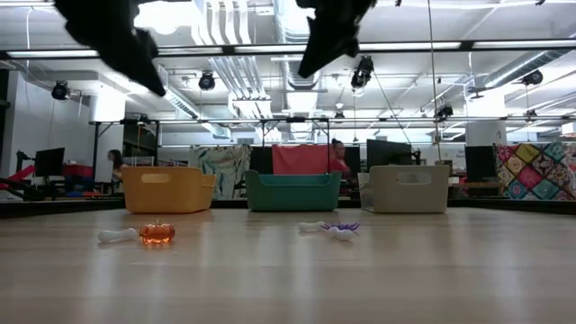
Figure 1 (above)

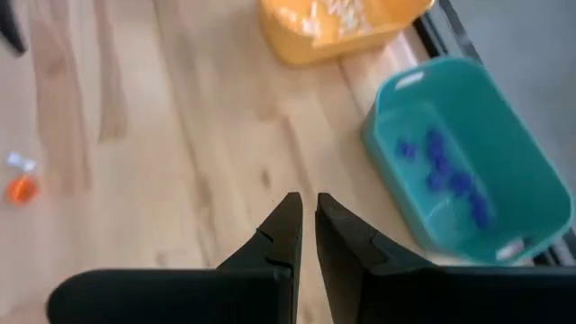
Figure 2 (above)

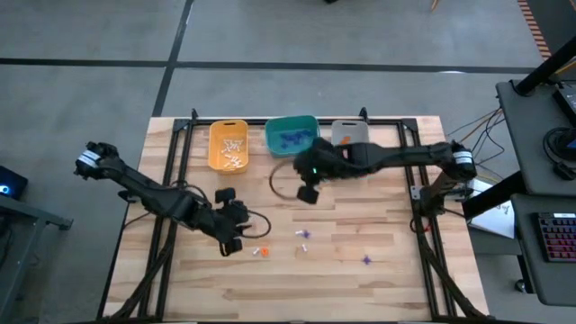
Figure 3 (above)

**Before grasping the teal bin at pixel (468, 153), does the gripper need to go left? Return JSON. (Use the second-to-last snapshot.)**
{"answer": false}

